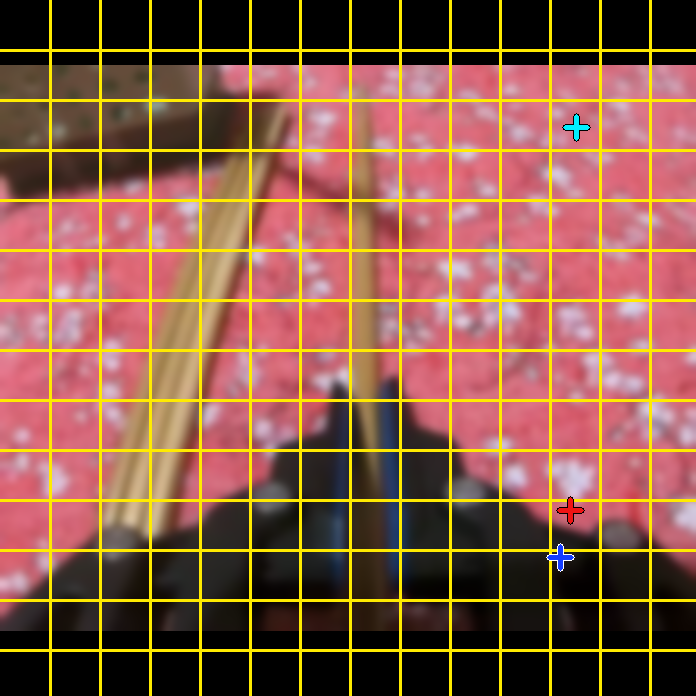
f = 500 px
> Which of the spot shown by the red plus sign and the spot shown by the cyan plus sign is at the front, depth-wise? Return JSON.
{"value": "spot shown by the red plus sign"}
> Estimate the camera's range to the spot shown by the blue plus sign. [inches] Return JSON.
{"value_in": 2.8}
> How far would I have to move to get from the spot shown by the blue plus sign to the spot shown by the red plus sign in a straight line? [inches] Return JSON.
{"value_in": 1.8}
